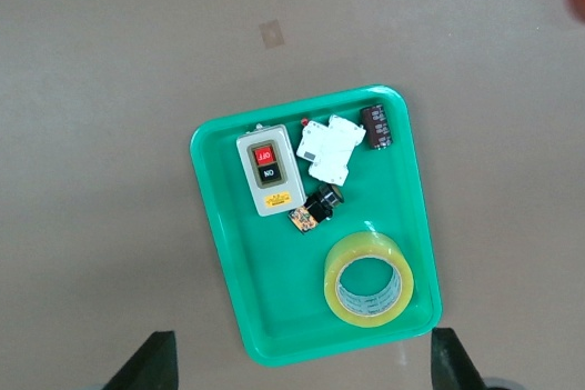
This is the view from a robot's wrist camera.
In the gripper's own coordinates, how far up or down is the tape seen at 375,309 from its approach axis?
down by 143 millimetres
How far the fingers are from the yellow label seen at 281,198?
343 millimetres
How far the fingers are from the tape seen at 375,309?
406 millimetres
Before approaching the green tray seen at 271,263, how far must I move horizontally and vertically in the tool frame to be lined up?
left by 72 millimetres; down by 91 millimetres
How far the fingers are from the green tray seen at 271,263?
414 millimetres
